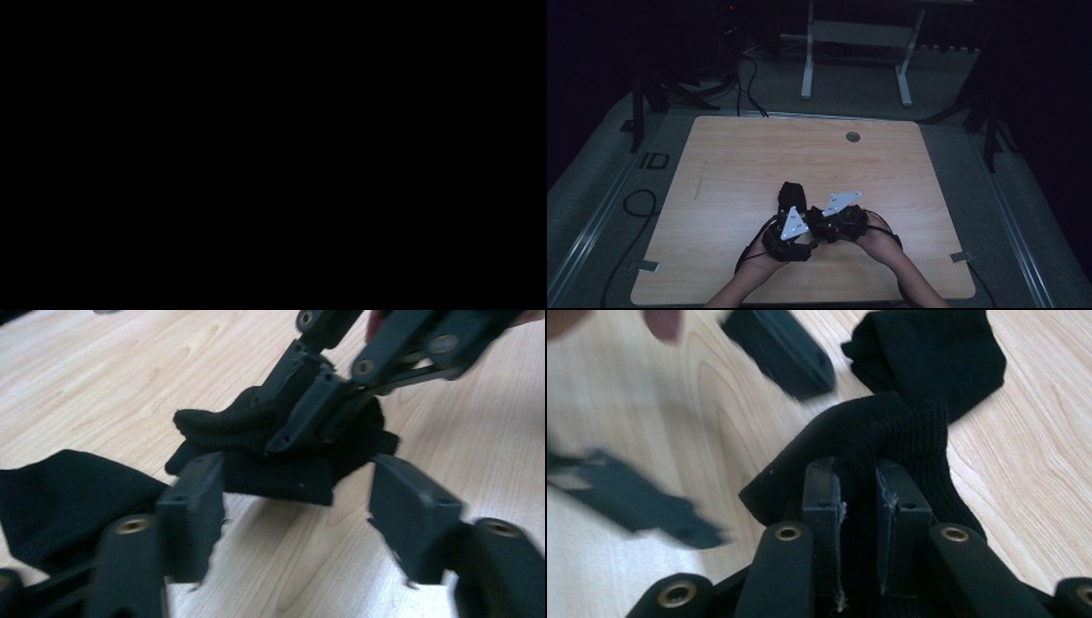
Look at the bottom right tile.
Q1. Is point <774, 518> more in the foreground than point <579, 513>? True or false?
A1. true

Q2. What's the distance from my viewpoint to point <1029, 403>? Tell me briefly.
A2. Around 221 millimetres.

Q3. What's the depth to the black ribbed sock near <899, 434>? Tell me briefly.
A3. 98 millimetres.

Q4. Seen from the camera, which is farther off, point <690, 465> or point <834, 377>? Answer in a sentence.
A4. Point <690, 465> is the more distant one.

Q5. Let me know the depth of point <1038, 353>. Answer in a sentence.
A5. It's 241 millimetres away.

Q6. what depth is point <1085, 460> at
Tell me briefly.
A6. Around 205 millimetres.

Q7. The black ribbed sock near <899, 434> and point <690, 465>: distance? Tell me briefly.
A7. Roughly 132 millimetres.

Q8. what's the real distance point <579, 513> to point <774, 518>
Tell me briefly.
A8. Approximately 139 millimetres.

